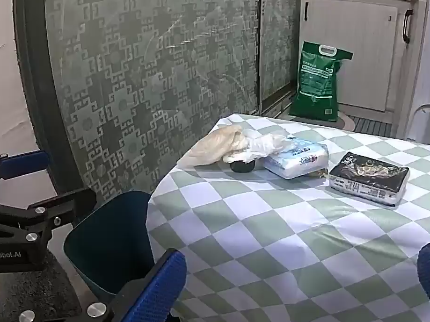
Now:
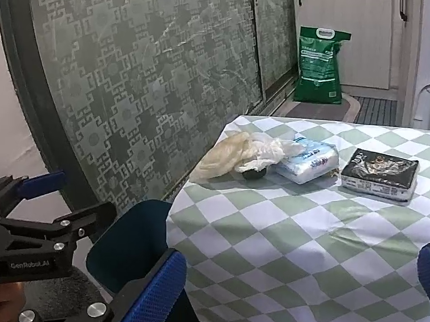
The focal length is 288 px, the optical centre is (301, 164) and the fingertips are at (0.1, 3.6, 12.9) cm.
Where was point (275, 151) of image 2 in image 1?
[265, 145]
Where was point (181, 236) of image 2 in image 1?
[161, 220]
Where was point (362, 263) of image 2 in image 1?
[344, 263]
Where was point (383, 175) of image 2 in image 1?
[372, 177]
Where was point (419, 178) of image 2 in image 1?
[408, 186]
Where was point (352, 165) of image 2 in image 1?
[341, 165]
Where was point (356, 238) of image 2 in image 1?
[339, 236]
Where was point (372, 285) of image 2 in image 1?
[353, 287]
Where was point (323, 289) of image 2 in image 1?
[301, 287]
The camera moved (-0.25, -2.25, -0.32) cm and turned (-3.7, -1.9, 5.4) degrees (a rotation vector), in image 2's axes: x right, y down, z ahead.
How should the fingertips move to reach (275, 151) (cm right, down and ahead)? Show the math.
Same point in image 1: (265, 145)
Lens distortion: small
Without the rotation = (265, 145) rotated by (3.7, 1.9, -5.4) degrees = (272, 129)
Disparity in y = 129 - 151 = -22 px
Pixels from centre = 129 - 164 = -35 px
Depth = (focal length * move down - pixels from centre * move ahead) / disparity = (288 * (-2.25) - (-35) * (-0.32)) / (-22) = (-648 - 11.2) / (-22) = -659.2 / (-22) = 30.0 cm
Right of the camera = (x - centre x) * depth / focal length = (275 - 301) * 30.0 / 288 = -2.7 cm
Down from the camera = (y - centre y) * depth / focal length = (151 - 164) * 30.0 / 288 = -1.4 cm
From the fingertips = (right, down, depth) - fingertips = (-2.7, -1.4, 30.0) - (0.1, 3.6, 12.9) = (-2.8, -5.0, 17.1) cm
Between the fingers? no
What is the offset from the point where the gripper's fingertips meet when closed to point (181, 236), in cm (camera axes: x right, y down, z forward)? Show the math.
Same point in image 1: (161, 220)
Lens distortion: large, but it has little effect on this depth
Without the rotation = (161, 220) rotated by (3.7, 1.9, -5.4) degrees = (179, 212)
Disparity in y = 212 - 236 = -24 px
Pixels from centre = 212 - 164 = 48 px
Depth = (focal length * move down - pixels from centre * move ahead) / disparity = (288 * (-2.25) - 48 * (-0.32)) / (-24) = (-648 - (-15.36)) / (-24) = -632.64 / (-24) = 26.4 cm
Right of the camera: about -11.9 cm
Down from the camera: about 7.2 cm
From the fingertips = (right, down, depth) - fingertips = (-11.9, 7.2, 26.4) - (0.1, 3.6, 12.9) = (-12.0, 3.6, 13.5) cm
Between the fingers? no
